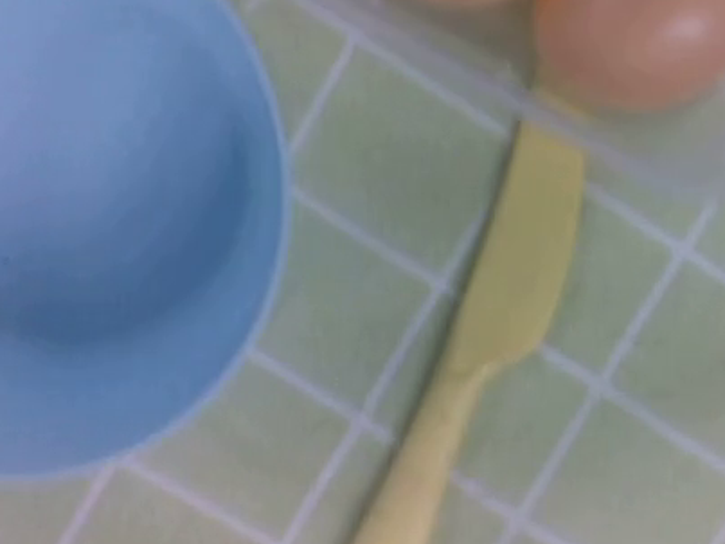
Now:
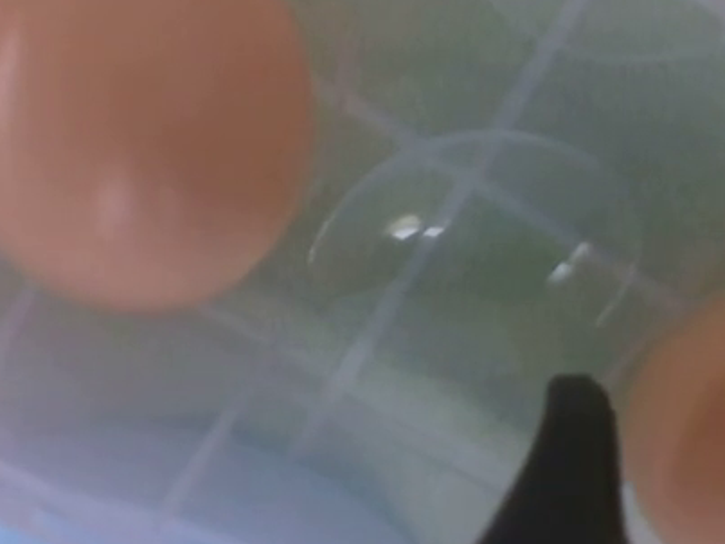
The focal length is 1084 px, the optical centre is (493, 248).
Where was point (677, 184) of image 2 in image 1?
out of view
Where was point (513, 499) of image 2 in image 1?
on the gripper
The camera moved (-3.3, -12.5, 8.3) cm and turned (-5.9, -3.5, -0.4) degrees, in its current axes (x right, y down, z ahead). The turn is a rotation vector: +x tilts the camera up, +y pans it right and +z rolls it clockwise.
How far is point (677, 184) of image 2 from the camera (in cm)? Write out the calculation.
In image 1: out of view, so can't triangulate
Depth by eye ≈ 16.0 cm
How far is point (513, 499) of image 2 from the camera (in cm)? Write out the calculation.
In image 1: it moves with the camera, so can't triangulate
Depth by eye ≈ 8.7 cm
